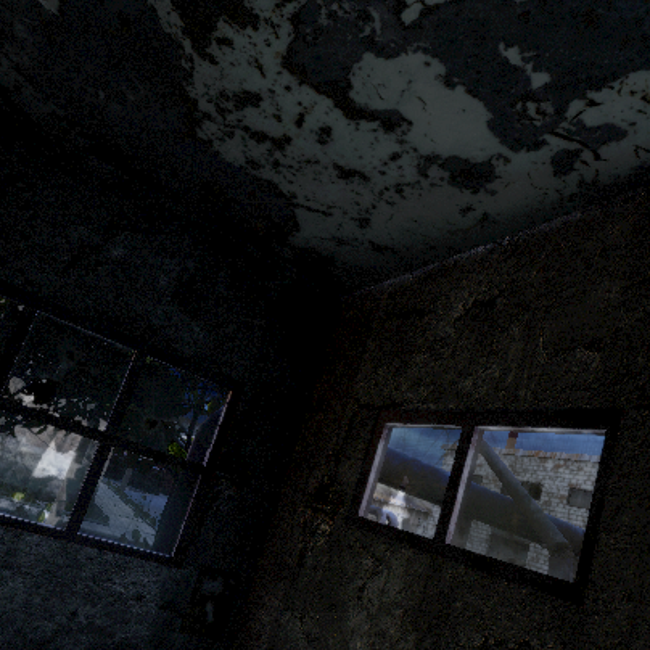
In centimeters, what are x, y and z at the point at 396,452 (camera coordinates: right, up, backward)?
(126, -232, -905)

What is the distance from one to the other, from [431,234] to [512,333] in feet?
5.03

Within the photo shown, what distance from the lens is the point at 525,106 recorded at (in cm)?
396

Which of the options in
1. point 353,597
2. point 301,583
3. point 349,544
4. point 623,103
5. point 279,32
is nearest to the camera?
point 623,103

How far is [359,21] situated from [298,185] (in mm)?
2022

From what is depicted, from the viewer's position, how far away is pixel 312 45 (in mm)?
3997

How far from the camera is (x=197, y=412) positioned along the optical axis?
1252 centimetres

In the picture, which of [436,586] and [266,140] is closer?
[436,586]

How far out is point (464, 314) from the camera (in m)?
5.36

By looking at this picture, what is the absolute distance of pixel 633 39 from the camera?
3.35 meters

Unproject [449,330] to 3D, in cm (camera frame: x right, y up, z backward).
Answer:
(126, -9, -542)

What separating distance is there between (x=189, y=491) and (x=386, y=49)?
6.66 metres

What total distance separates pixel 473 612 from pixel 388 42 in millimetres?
4068

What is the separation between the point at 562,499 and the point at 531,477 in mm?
2474

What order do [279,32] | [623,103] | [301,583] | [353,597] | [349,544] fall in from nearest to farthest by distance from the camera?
[623,103], [279,32], [353,597], [349,544], [301,583]

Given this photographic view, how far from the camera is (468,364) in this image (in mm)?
4955

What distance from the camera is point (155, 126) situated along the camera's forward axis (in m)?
5.39

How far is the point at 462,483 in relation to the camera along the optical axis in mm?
4414

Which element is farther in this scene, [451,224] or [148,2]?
[451,224]

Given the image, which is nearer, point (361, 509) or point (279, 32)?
point (279, 32)

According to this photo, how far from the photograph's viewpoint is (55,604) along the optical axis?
519 cm

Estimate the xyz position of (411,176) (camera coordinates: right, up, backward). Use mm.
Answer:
(761, 1303, -4964)

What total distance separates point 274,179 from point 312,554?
413 centimetres
